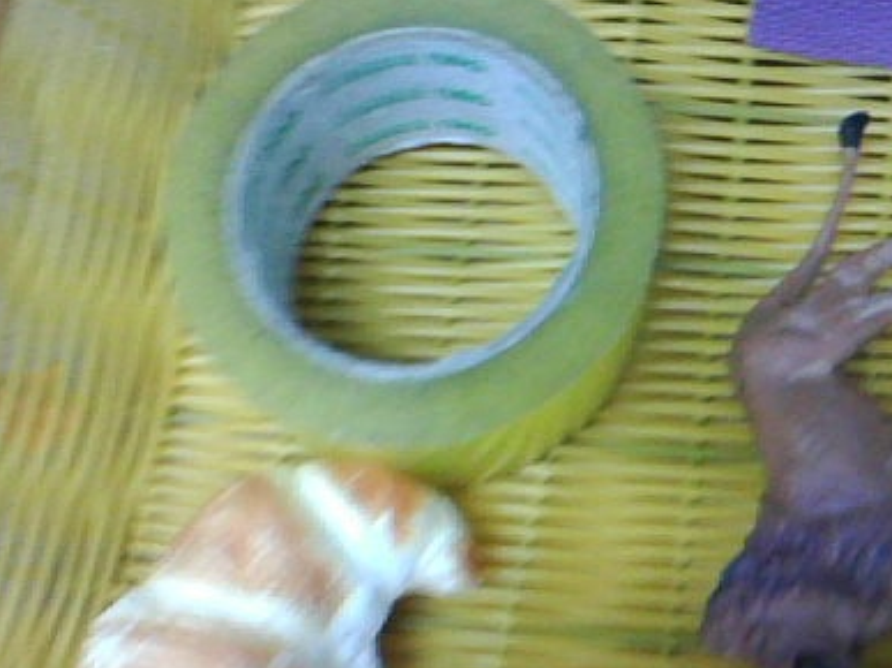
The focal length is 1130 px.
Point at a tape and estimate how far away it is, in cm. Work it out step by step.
Location: (409, 58)
Endpoints: (175, 152), (649, 279)
Apparent size = sqrt((649 - 175)^2 + (279 - 152)^2) = 491 px
Actual size ≈ 11.0 cm
Distance from the camera = focal length * actual size / apparent size = 1130 * 11.0 / 491 = 25.3 cm
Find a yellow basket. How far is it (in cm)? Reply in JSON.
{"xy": [10, 466], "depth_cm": 26.3}
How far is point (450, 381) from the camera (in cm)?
24.1
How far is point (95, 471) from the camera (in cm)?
28.0
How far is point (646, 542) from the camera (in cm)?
28.0
